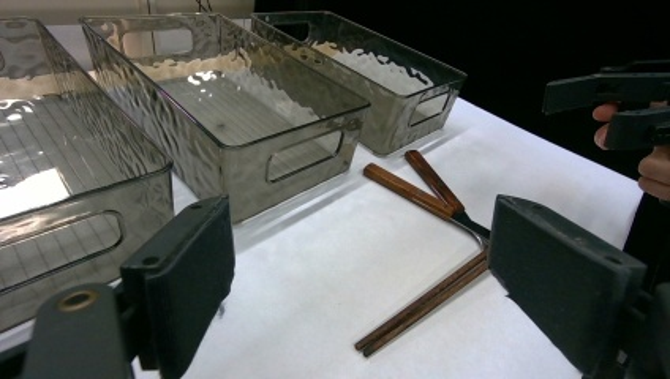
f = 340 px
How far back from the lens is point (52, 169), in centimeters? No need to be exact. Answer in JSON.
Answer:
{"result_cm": 27}
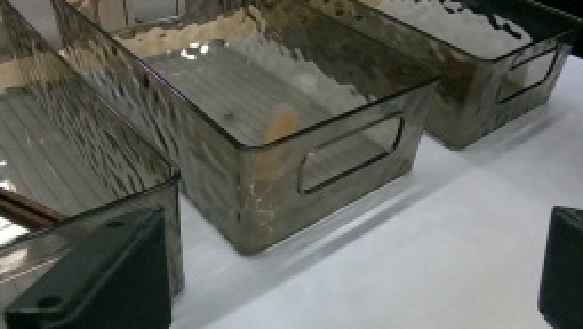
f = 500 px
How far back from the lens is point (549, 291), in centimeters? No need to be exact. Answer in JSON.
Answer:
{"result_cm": 9}
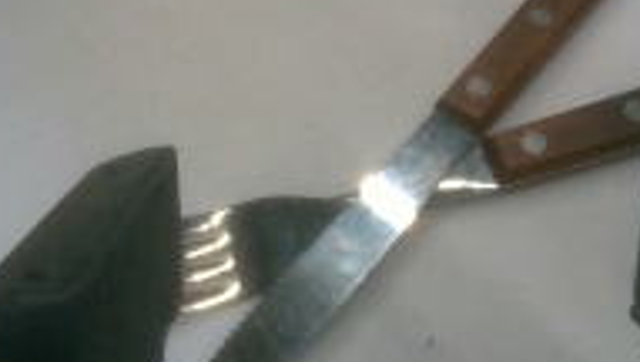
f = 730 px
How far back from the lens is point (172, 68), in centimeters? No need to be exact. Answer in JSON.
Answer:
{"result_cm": 21}
